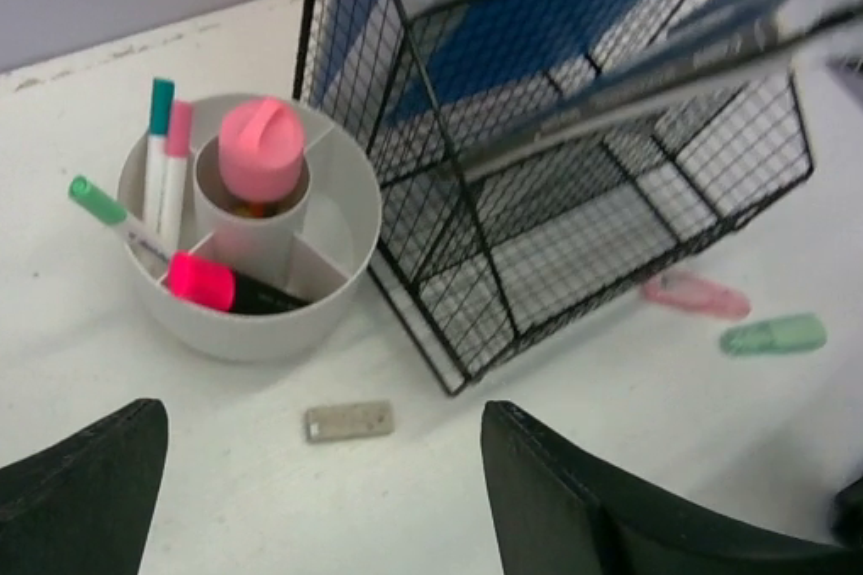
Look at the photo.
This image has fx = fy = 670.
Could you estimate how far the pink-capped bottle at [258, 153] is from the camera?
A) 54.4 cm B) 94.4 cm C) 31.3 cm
C) 31.3 cm
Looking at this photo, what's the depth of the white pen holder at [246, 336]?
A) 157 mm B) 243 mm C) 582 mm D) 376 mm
D) 376 mm
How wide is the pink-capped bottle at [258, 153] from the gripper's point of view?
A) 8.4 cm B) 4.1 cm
B) 4.1 cm
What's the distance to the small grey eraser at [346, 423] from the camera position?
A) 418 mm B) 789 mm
A) 418 mm
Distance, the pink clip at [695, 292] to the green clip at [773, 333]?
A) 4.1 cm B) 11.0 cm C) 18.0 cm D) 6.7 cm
D) 6.7 cm
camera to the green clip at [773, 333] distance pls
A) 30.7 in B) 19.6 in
B) 19.6 in
